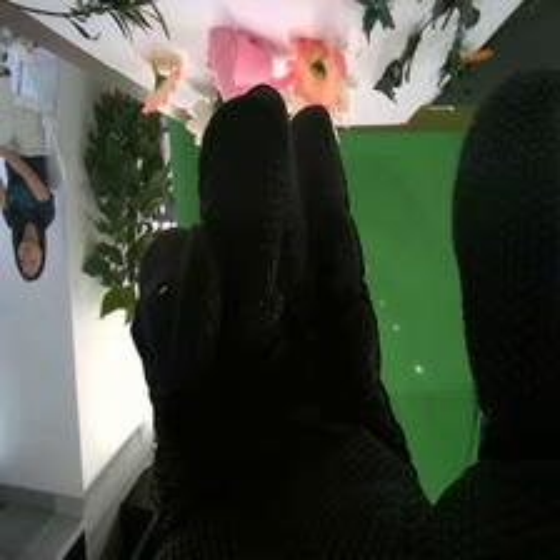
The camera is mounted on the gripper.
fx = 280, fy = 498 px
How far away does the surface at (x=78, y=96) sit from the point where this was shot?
around 2.54m
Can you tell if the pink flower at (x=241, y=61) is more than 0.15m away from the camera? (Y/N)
Y
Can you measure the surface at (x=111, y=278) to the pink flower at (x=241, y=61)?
around 3.10m
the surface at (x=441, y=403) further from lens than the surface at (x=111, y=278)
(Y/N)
N
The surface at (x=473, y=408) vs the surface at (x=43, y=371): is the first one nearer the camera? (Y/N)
Y
